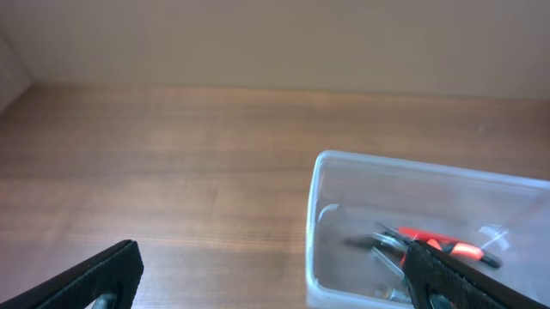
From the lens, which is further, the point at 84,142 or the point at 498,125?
the point at 498,125

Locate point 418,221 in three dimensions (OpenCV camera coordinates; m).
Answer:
(0.217, 0.102, 0.424)

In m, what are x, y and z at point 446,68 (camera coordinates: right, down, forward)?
(0.368, -0.188, 0.596)

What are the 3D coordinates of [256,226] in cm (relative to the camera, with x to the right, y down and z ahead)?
(-2.9, 10.4, 41.0)

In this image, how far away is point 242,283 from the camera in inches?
13.97

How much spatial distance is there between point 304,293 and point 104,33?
59.5 centimetres

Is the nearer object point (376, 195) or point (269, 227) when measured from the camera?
point (269, 227)

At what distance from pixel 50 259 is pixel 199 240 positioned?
0.641 ft

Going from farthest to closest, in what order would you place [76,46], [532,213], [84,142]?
[76,46] > [84,142] > [532,213]

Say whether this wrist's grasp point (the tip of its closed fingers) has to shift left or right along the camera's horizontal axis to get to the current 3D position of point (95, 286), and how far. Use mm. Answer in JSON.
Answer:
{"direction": "left", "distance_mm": 46}

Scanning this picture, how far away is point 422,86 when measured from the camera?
24.81 inches

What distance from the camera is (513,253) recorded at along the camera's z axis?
39.6 centimetres

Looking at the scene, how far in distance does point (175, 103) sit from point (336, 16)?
36.9 cm

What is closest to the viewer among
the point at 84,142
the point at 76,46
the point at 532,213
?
the point at 532,213

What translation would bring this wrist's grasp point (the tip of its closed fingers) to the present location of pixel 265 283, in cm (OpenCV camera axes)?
(-1.3, 13.1, 26.1)

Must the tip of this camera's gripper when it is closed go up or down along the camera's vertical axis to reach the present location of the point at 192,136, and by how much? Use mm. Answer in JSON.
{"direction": "up", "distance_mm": 71}

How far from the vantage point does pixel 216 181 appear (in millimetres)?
462

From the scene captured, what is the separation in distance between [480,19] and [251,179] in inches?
20.55

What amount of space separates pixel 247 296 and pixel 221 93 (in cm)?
43.3

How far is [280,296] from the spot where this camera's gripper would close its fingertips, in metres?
0.289

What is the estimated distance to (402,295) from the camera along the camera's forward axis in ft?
1.153

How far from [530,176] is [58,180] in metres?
0.815

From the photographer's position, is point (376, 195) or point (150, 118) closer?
point (376, 195)

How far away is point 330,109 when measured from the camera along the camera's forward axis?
1.975 feet

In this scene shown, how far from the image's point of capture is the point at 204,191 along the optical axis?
0.448 m

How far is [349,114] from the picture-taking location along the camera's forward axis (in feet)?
1.945

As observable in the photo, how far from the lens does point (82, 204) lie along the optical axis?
425 millimetres
